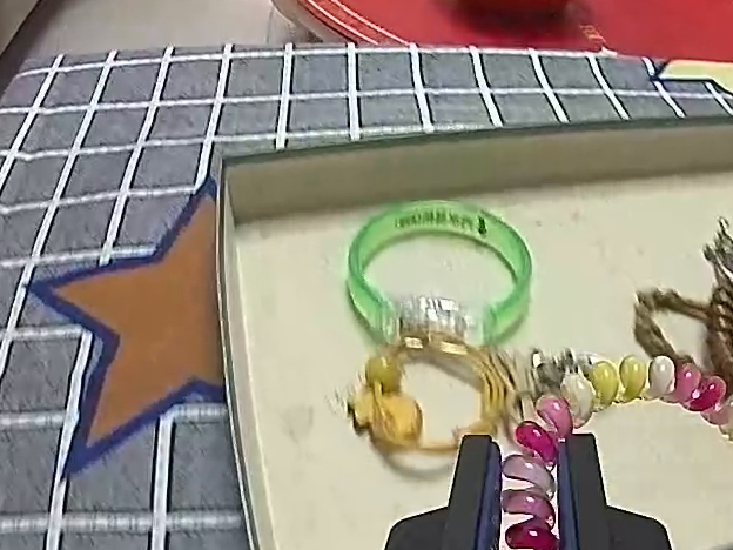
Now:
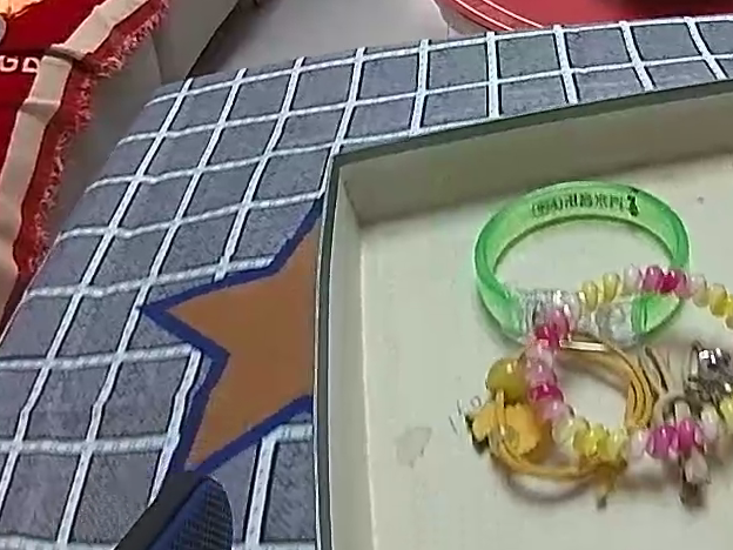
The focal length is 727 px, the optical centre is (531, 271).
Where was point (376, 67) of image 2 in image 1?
[242, 66]
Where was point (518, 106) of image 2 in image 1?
[377, 121]
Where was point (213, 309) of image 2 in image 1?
[99, 292]
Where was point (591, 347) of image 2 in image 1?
[452, 347]
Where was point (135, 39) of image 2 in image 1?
out of view
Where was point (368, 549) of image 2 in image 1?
[269, 516]
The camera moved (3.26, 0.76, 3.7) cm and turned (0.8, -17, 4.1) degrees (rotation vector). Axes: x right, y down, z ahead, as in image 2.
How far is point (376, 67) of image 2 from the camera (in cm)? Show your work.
In image 1: (242, 66)
Lens distortion: too large to triangulate
Depth ~ 40.0 cm
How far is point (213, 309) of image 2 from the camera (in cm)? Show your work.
In image 1: (99, 292)
Lens distortion: too large to triangulate
Depth ~ 26.8 cm
